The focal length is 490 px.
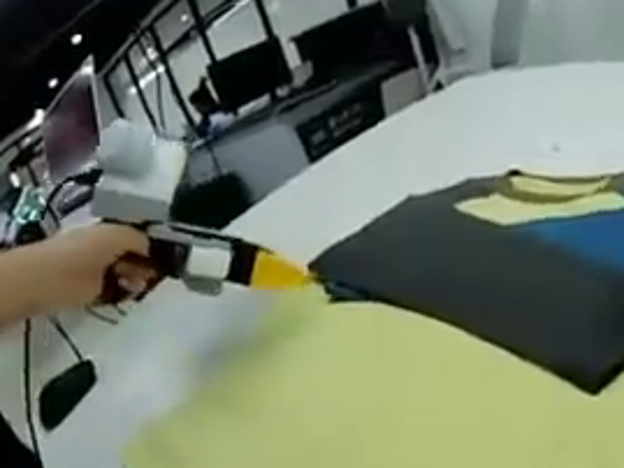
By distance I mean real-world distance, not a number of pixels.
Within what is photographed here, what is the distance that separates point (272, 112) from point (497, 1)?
124.1 cm

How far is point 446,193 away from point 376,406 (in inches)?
11.59

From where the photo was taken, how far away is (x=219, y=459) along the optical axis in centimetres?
29.4

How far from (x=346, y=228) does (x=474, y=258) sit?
20.7 centimetres

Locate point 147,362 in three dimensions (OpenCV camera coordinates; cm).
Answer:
(-18.1, 12.2, 49.1)

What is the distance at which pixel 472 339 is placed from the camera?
27.7 cm

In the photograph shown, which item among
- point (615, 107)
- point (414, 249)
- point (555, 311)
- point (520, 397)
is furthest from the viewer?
point (615, 107)

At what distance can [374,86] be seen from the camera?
8.253 ft

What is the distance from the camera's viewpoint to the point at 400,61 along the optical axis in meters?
2.72

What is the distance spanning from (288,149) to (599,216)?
209.8 centimetres

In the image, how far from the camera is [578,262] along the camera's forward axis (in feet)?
0.95

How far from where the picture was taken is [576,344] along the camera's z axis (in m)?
0.23

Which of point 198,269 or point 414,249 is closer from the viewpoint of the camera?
point 198,269

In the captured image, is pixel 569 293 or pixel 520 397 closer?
pixel 520 397

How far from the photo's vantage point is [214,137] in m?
2.81

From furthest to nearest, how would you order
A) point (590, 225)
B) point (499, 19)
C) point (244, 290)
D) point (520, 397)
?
point (499, 19) > point (244, 290) > point (590, 225) > point (520, 397)

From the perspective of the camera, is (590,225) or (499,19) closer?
(590,225)

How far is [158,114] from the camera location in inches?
244.60

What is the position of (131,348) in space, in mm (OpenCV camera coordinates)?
(-225, 120, 555)

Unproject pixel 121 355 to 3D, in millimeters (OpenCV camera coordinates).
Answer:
(-237, 127, 551)

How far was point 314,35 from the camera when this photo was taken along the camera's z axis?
3.74 meters

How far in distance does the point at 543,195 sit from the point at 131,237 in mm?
347

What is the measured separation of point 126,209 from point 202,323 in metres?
0.19
